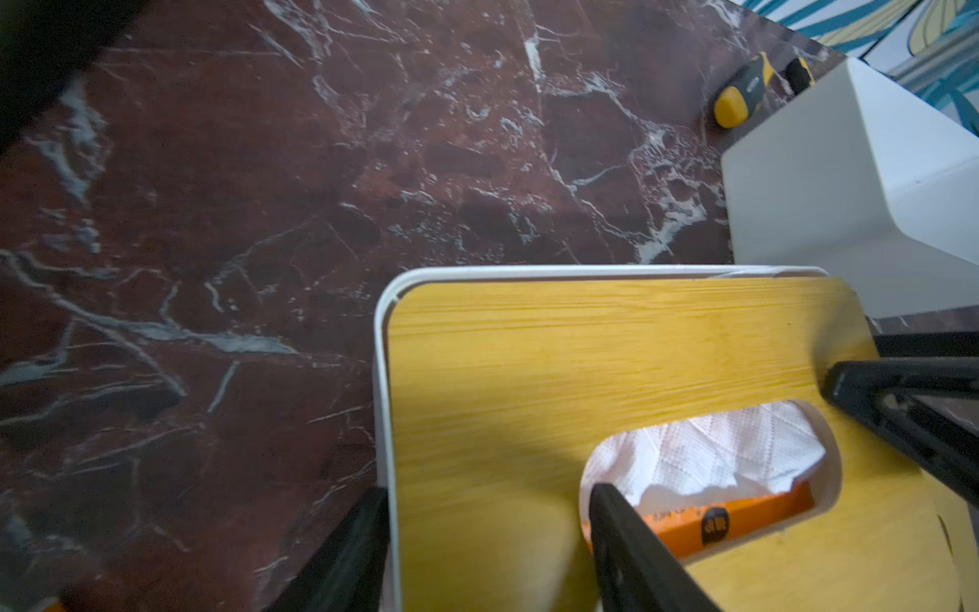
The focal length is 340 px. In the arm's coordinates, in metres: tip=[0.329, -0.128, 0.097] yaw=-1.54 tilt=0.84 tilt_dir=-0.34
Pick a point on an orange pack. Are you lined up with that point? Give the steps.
Orange pack: at (743, 516)
Spot straight below the gripper: (489, 498)
Offset right in the picture ≈ 0.092 m
Offset up in the picture ≈ -0.011 m
Picture right, in the arm's axes = (cos(yaw), sin(yaw)) = (cos(-1.54), sin(-1.54)) = (0.031, -1.000)
Picture up, in the arm's axes = (-sin(yaw), cos(yaw)) = (1.000, 0.031)
Move = offset right * picture right + offset up * picture up = 0.092 * (0.031, -1.000) + (-0.011) * (1.000, 0.031) = (-0.008, -0.092) m
Goal = tip + move = (0.329, -0.128) + (-0.008, -0.092) = (0.321, -0.220) m
Length of the move = sqrt((-0.008)^2 + (-0.092)^2) = 0.092 m
Lined up (within 0.02 m)? 0.092 >= 0.02, so no
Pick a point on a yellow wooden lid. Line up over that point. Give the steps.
Yellow wooden lid: at (582, 340)
Spot straight below the gripper: (489, 498)
Offset right in the picture ≈ 0.026 m
Offset up in the picture ≈ 0.040 m
Picture right, in the arm's axes = (cos(yaw), sin(yaw)) = (cos(-1.54), sin(-1.54)) = (0.031, -1.000)
Picture up, in the arm's axes = (-sin(yaw), cos(yaw)) = (1.000, 0.031)
Move = offset right * picture right + offset up * picture up = 0.026 * (0.031, -1.000) + 0.040 * (1.000, 0.031) = (0.041, -0.025) m
Goal = tip + move = (0.329, -0.128) + (0.041, -0.025) = (0.370, -0.153) m
Length of the move = sqrt(0.041^2 + (-0.025)^2) = 0.048 m
Already lined up (within 0.02 m)? 0.048 >= 0.02, so no
